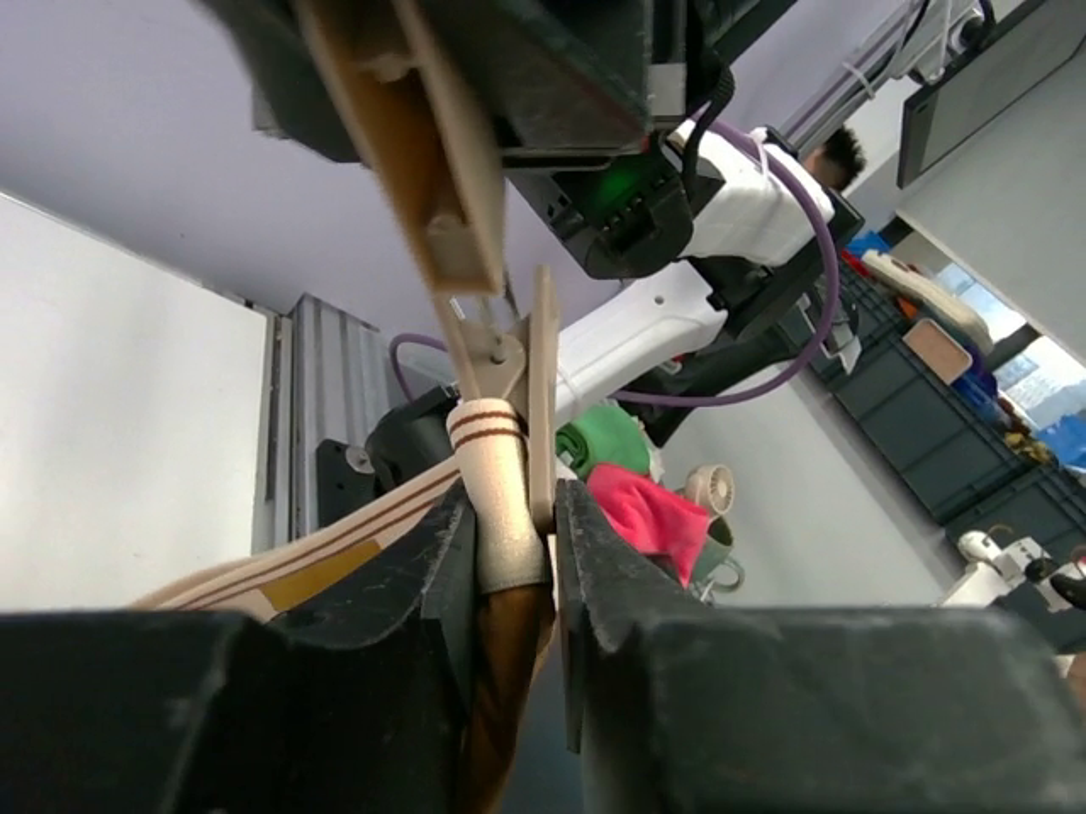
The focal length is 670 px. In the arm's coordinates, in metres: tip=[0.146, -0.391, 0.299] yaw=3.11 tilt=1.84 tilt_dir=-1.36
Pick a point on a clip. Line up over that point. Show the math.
Clip: at (543, 382)
Where the gripper would land: below the picture
Error right in the picture: about -0.013 m
Error up in the picture: about 0.000 m
Picture right, in the arm's axes = (cos(yaw), sin(yaw)) = (cos(3.11), sin(3.11)) = (-1.000, 0.032)
Picture up, in the arm's axes = (-sin(yaw), cos(yaw)) = (-0.032, -1.000)
Move = error right * picture right + error up * picture up = -0.013 * (-1.000, 0.032) + 0.000 * (-0.032, -1.000) = (0.013, 0.000) m
Goal = tip + move = (0.146, -0.391) + (0.013, 0.000) = (0.159, -0.391) m
Distance to move = sqrt(0.013^2 + 0.000^2) = 0.013 m
Lined up already (within 0.02 m)? 0.013 < 0.02, so yes
